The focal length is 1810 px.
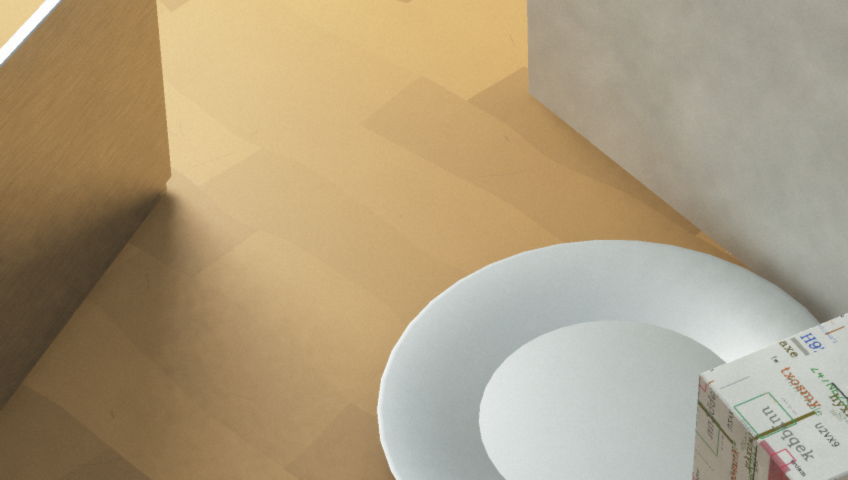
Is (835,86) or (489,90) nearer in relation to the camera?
(835,86)

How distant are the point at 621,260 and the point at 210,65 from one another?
35.3 cm

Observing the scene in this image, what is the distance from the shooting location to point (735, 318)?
102.9cm

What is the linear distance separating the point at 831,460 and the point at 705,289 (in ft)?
1.19

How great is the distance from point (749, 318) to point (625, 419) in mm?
101

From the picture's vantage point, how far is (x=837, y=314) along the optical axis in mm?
1018

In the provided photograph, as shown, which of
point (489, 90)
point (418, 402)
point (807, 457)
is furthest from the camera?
point (489, 90)

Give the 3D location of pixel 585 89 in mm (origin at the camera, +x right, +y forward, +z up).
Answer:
(102, 1150, 96)

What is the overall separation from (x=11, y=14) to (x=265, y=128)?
244 millimetres

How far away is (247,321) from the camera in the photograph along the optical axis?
1.06 metres

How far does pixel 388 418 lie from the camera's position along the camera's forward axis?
3.210 ft

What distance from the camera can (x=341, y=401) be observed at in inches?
39.87

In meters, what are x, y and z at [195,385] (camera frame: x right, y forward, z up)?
(-0.130, 1.028, -0.083)

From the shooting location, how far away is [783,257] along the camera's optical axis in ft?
3.41

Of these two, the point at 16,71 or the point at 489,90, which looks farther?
the point at 489,90

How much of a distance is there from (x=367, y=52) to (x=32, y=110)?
35.3 centimetres

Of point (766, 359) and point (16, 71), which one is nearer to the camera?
point (766, 359)

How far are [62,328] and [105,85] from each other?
0.15 metres

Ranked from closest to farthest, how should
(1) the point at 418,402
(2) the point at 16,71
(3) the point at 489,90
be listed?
(2) the point at 16,71 → (1) the point at 418,402 → (3) the point at 489,90

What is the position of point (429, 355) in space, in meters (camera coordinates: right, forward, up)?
(0.003, 1.017, -0.065)

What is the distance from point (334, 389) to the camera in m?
1.02

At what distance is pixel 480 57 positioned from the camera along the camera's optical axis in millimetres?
1248

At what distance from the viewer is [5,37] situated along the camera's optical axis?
4.253ft
